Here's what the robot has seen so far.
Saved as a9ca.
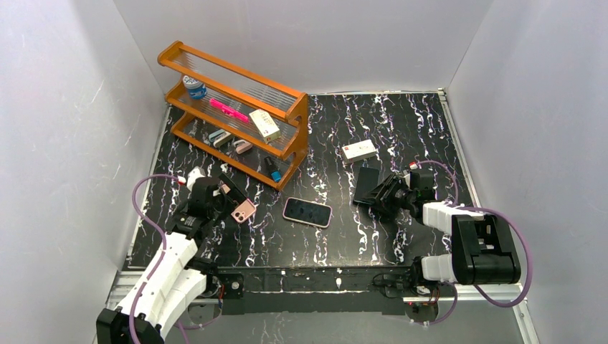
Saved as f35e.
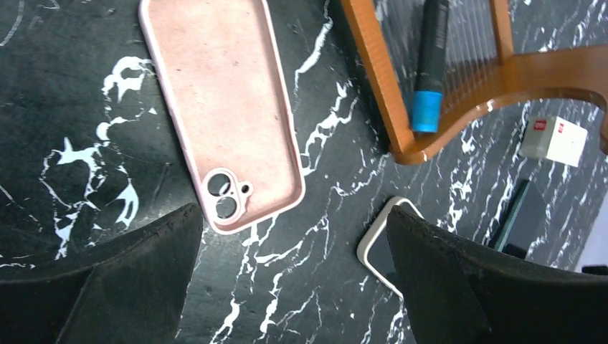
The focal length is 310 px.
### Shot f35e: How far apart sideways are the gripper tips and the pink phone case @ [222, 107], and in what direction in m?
left 0.046 metres

